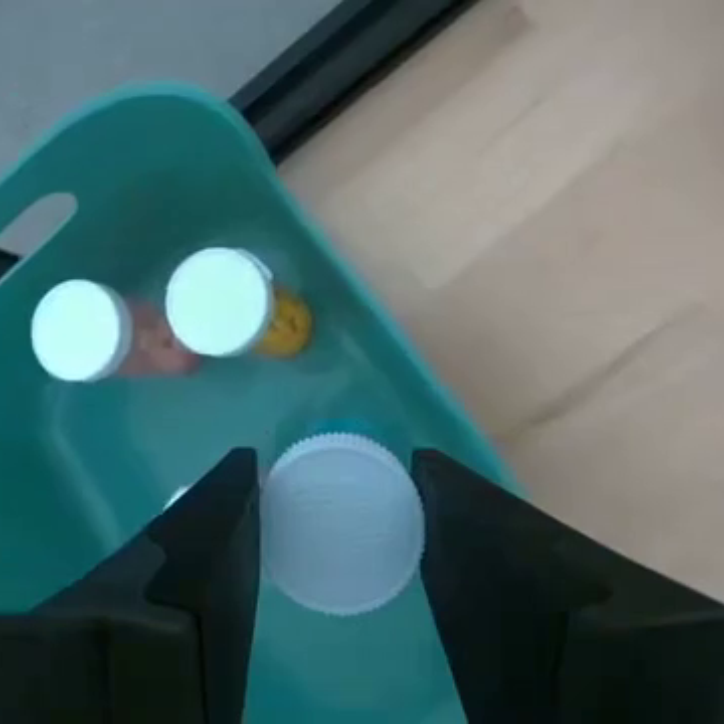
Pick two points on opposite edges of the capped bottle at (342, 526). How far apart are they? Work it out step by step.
True size ~ 2.7 cm
Opposite edges: (342, 433), (342, 616)
Apparent size = 616 - 433 = 183 px
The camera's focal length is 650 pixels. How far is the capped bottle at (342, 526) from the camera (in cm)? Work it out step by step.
Distance = focal length * true size / apparent size = 650 * 2.7 / 183 = 9.6 cm
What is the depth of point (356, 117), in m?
0.211
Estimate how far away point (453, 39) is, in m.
0.204
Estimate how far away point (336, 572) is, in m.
0.097
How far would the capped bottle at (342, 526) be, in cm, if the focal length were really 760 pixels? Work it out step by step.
Distance = focal length * true size / apparent size = 760 * 2.7 / 183 = 11.2 cm
